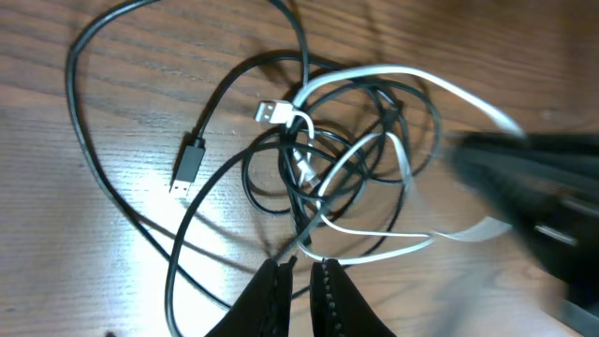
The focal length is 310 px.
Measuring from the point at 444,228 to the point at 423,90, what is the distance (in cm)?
17.7

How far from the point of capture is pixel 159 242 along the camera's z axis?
0.234 metres

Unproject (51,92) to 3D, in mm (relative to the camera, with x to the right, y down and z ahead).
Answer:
(-142, -44, 171)

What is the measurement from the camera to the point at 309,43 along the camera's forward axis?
21.0 cm

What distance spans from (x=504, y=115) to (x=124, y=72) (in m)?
0.340

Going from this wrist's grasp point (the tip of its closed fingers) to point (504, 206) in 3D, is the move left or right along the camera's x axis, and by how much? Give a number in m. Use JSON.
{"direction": "right", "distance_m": 0.113}

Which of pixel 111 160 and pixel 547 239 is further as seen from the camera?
pixel 111 160

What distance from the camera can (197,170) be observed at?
215mm

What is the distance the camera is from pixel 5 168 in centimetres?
17.8

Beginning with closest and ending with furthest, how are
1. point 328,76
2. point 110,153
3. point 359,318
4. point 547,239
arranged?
point 359,318, point 547,239, point 110,153, point 328,76

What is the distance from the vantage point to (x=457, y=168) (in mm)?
176

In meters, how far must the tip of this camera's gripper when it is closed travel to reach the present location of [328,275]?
0.017

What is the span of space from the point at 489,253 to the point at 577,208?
1.052 feet

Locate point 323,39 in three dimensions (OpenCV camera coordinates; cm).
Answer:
(1.5, -9.0, 21.2)

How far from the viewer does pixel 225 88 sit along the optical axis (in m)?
0.201

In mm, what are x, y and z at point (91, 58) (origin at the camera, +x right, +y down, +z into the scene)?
(-119, -63, 171)

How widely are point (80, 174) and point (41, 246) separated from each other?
61 mm

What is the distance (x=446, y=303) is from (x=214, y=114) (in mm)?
417

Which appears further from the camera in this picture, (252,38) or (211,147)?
(211,147)

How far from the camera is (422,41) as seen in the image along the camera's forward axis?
24.0 cm

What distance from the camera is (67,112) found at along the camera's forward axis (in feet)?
0.583

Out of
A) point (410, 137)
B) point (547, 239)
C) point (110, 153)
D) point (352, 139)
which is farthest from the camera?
point (410, 137)

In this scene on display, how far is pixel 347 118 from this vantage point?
0.246 metres

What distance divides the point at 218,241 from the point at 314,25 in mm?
182

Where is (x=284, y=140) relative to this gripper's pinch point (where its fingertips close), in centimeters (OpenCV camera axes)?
(-1.2, -5.5, 13.4)

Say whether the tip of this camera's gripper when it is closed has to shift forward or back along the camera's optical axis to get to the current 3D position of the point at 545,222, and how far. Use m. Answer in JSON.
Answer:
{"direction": "forward", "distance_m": 0.058}
